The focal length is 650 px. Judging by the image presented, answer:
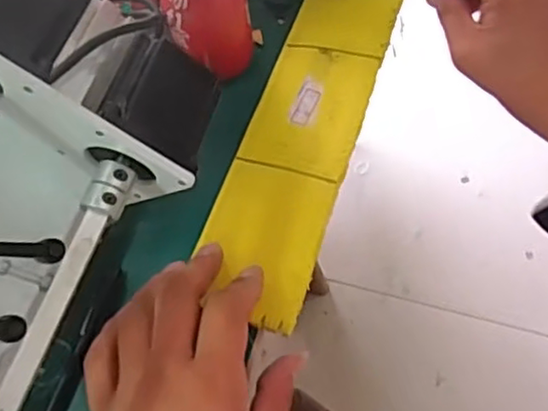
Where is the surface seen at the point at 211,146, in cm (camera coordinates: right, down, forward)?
(-4.7, -4.5, 49.1)

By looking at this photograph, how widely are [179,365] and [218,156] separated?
18.6cm

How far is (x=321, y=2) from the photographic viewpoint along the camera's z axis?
502 millimetres

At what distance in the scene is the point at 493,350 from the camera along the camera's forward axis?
110.3 centimetres

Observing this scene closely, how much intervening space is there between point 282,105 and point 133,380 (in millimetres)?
214

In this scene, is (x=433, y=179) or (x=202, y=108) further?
(x=433, y=179)

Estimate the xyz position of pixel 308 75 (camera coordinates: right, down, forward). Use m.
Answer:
(0.026, -0.097, 0.474)

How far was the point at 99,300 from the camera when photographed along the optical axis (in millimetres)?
429

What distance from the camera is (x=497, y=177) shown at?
1236 millimetres

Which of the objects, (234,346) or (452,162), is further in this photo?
(452,162)

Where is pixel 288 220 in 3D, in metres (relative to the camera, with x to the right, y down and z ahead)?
(0.009, 0.010, 0.430)

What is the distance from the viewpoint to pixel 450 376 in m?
1.125

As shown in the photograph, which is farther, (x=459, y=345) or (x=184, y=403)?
(x=459, y=345)

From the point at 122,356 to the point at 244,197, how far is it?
5.09 inches

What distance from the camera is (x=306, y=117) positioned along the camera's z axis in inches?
18.07

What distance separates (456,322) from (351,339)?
0.186 metres

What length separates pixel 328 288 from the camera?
117.5cm

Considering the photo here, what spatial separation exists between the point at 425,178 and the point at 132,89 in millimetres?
1045

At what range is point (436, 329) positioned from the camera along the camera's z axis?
1138mm

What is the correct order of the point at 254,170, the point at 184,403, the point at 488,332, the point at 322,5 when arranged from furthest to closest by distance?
the point at 488,332 → the point at 322,5 → the point at 254,170 → the point at 184,403

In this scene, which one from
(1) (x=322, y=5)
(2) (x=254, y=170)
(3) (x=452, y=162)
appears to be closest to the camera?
(2) (x=254, y=170)

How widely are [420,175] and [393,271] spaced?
21.5cm

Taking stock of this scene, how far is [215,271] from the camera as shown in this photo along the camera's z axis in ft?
1.316
